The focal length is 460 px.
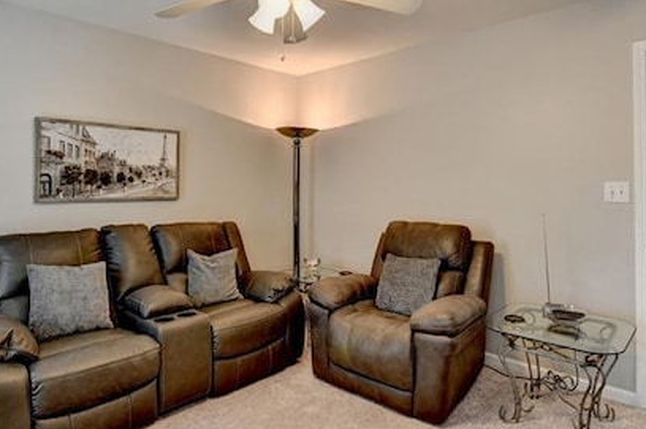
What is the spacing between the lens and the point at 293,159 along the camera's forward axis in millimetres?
4577

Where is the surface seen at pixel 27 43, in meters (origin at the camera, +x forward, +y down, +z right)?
(2.86, -1.13, -1.94)

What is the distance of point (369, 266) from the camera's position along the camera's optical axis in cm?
417

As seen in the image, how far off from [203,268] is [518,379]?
2247mm

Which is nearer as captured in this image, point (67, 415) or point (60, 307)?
point (67, 415)

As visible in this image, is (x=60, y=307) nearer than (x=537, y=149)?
Yes

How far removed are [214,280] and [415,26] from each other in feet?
7.67

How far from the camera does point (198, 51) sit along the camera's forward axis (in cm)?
379

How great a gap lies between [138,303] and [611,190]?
2969mm

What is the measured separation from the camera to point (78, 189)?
3151 mm

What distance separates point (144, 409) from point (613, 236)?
289cm

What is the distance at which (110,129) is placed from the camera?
10.7 ft

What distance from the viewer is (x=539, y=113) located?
123 inches

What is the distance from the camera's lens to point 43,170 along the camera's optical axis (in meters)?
2.98

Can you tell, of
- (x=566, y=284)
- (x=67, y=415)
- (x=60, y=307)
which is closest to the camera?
(x=67, y=415)

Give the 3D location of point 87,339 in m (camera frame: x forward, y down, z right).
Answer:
(2.47, 0.67, -1.27)

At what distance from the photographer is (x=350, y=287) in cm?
319

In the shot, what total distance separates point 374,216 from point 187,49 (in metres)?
2.16

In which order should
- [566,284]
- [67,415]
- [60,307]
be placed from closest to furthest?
[67,415], [60,307], [566,284]

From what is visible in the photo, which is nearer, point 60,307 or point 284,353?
point 60,307

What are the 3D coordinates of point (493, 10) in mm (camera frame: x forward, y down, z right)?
(2981, -1367, 1131)

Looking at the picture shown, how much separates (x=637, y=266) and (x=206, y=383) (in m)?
2.64

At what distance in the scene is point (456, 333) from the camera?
2522 mm
